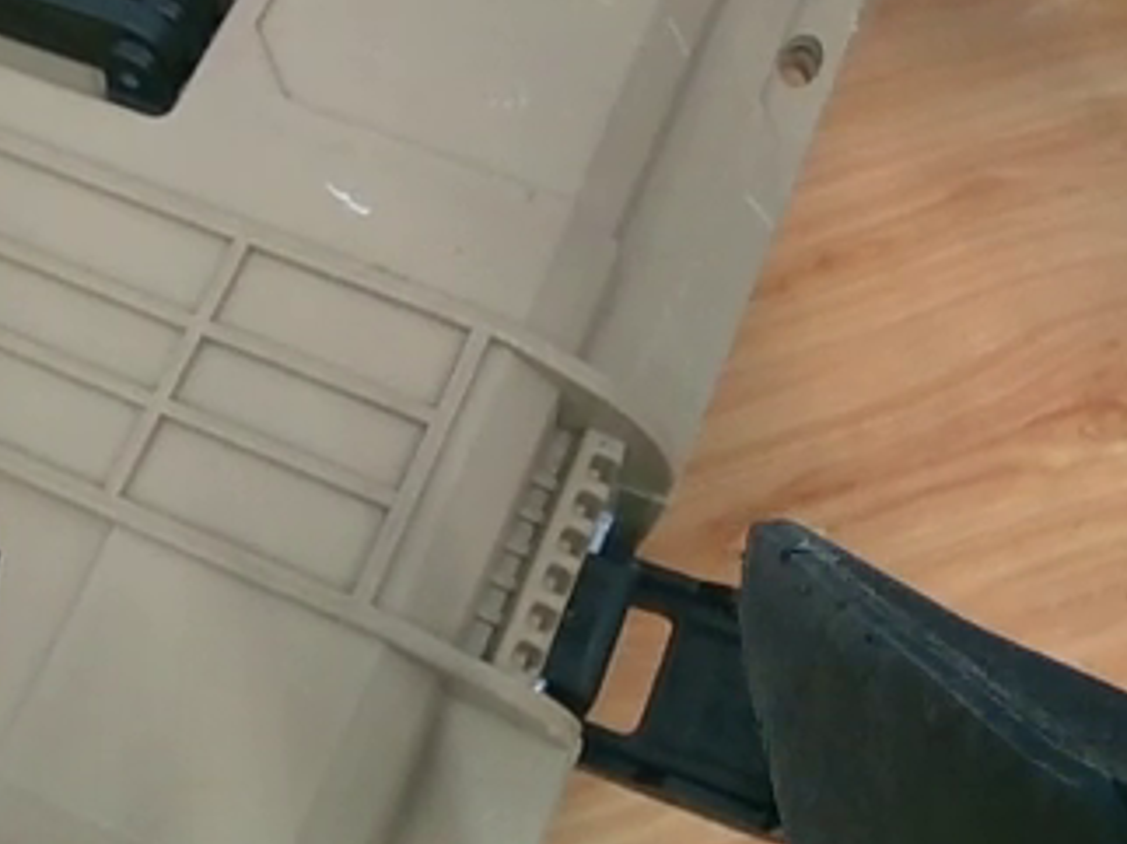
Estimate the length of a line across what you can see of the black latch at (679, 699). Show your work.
Physical size ≈ 4.9 cm
Opposite edges: (646, 794), (719, 586)
Size in the image = √((719 − 646)² + (794 − 586)²) = 220 px
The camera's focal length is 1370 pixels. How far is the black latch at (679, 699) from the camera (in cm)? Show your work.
Depth = focal length × physical size ÷ size in the image = 1370 × 4.9 ÷ 220 = 30.5 cm
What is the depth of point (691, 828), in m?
0.416
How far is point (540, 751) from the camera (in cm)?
25.1
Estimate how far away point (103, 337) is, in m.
0.249
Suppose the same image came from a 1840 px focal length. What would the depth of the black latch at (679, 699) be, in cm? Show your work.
Depth = focal length × physical size ÷ size in the image = 1840 × 4.9 ÷ 220 = 41.0 cm
